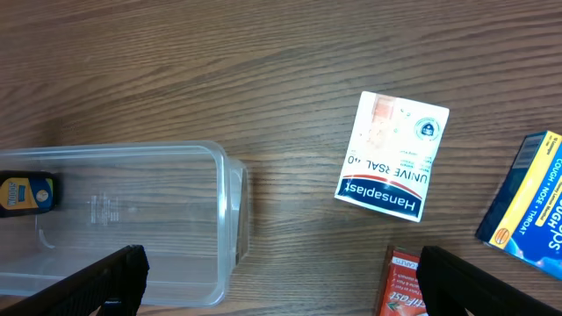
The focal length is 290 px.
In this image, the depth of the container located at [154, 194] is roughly 13.7 inches.
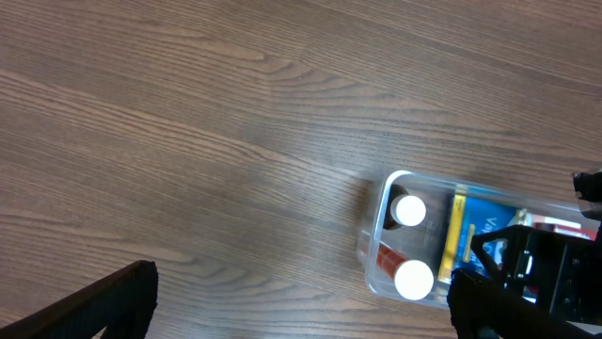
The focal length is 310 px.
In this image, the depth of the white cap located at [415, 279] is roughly 10.5 inches.
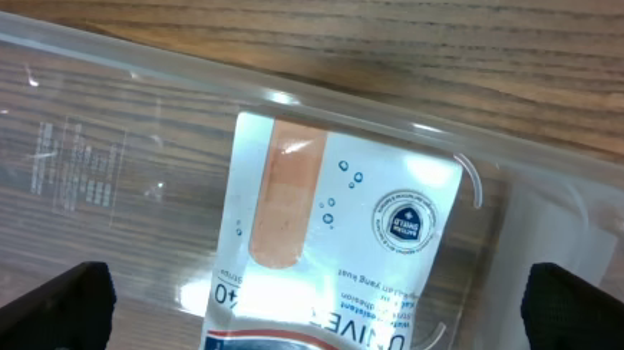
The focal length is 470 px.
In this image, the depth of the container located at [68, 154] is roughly 8.6 inches.
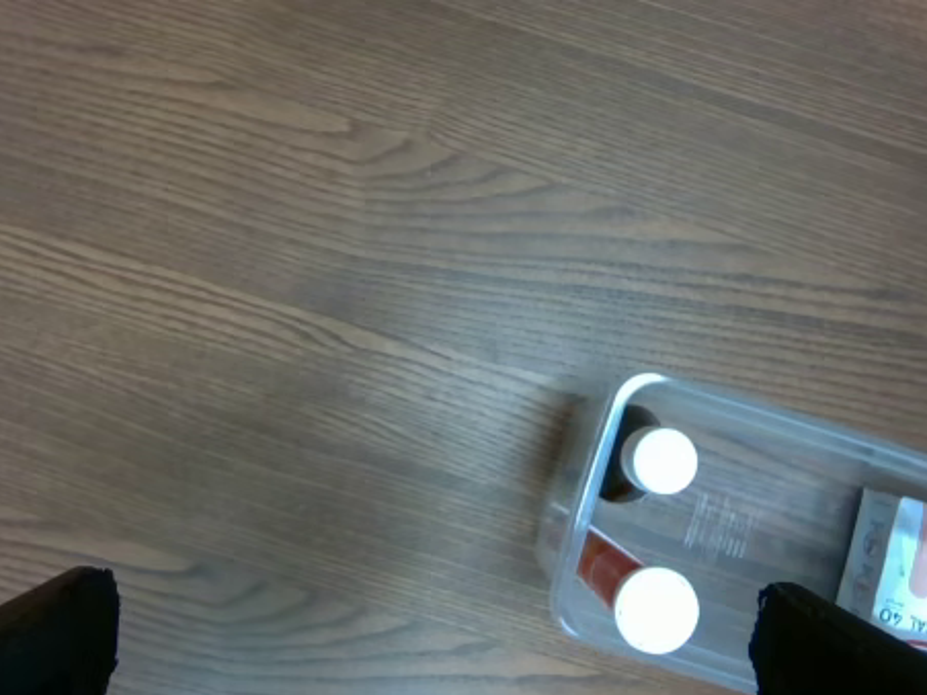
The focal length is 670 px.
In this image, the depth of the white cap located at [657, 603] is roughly 10.5 inches.
